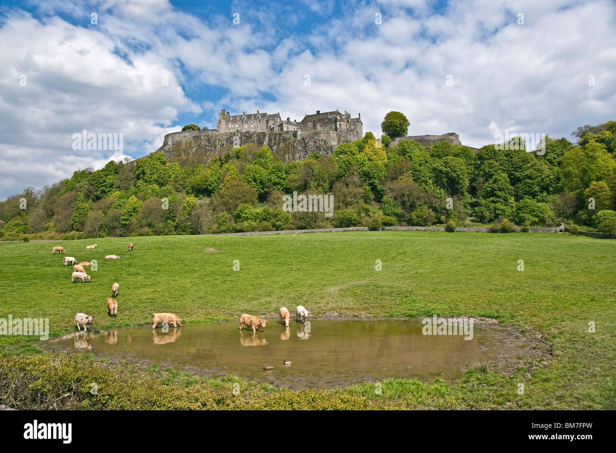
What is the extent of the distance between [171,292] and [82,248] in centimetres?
1927

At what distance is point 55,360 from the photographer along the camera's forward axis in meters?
9.52

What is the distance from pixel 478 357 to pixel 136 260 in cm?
2823

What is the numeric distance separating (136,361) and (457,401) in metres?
10.0

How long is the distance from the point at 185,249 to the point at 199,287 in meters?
13.8

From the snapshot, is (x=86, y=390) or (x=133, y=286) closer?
(x=86, y=390)

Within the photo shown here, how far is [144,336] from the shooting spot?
15609 millimetres

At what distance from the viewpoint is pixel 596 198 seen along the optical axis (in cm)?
5956

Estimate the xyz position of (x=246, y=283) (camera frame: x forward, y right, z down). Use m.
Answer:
(25.62, -4.35, 4.03)

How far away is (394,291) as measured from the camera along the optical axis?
74.4 ft

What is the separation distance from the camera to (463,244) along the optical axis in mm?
41781

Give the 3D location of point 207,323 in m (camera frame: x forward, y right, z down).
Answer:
(17.78, -4.91, 4.74)

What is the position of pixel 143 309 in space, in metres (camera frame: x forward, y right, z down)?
(19.55, -8.83, 4.47)

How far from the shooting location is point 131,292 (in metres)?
22.5

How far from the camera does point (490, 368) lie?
1084 cm

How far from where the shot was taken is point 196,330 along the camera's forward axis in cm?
1653

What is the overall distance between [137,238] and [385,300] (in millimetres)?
35385

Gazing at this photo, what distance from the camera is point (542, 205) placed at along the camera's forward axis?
62.3 metres

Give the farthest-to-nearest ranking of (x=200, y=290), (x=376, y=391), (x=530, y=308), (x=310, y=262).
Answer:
1. (x=310, y=262)
2. (x=200, y=290)
3. (x=530, y=308)
4. (x=376, y=391)

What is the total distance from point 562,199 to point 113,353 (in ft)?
243
